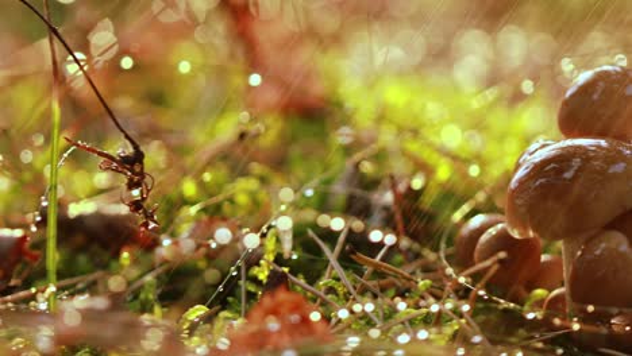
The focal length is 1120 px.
Q: I need the width of the honey agaric mushroom at (x=513, y=259). Report lengths in cm. Reply in plain English.
A: About 2.0 centimeters.
Q: Report the depth value at the mushroom stem at (x=569, y=259). Report lengths in cm. Reply in plain English.
A: Estimated at 33.7 centimeters.
Q: how far between the honey agaric mushroom at (x=513, y=259) and the mushroom stem at (x=569, y=259)
Report lengths in cm. Reply in plain English.
A: My estimate is 2.5 centimeters.
Q: Depth to the dry grass blade at (x=305, y=286), please. Report lengths in cm. Reply in plain English.
A: It's about 33.6 centimeters away.
